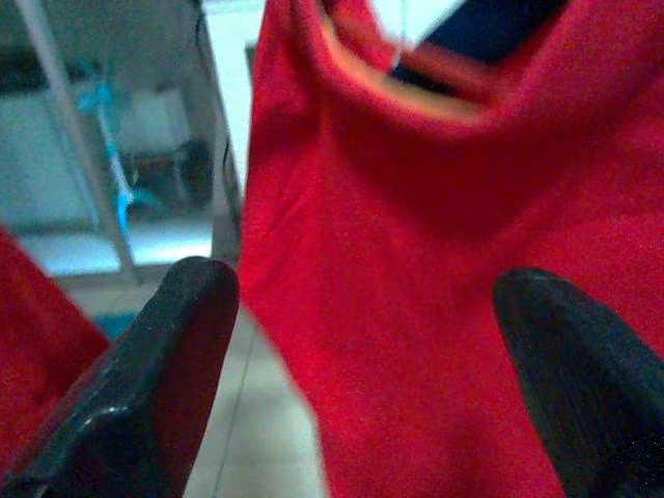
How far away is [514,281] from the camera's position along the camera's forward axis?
96 mm

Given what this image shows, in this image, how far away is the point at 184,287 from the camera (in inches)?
3.20

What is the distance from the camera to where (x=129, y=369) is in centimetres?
6.1

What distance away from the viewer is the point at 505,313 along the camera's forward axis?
3.86 inches

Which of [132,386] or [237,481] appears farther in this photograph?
[237,481]

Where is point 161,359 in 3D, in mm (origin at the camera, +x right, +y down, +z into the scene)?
(-26, 16, 63)

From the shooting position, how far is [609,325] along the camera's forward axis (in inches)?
2.81

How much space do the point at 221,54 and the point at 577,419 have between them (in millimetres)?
824

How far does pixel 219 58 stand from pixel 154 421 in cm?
81.3

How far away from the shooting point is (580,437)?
0.224 feet

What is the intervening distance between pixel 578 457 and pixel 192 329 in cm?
6.8

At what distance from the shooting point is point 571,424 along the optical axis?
0.232 ft

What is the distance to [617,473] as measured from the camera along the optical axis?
0.061 m

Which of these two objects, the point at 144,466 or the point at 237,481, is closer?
the point at 144,466

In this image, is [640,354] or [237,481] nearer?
[640,354]

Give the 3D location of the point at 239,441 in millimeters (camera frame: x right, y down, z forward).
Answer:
(-197, 394, 876)

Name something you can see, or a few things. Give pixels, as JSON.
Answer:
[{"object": "red cloth", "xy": [436, 259]}]

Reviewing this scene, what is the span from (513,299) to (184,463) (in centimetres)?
7.4
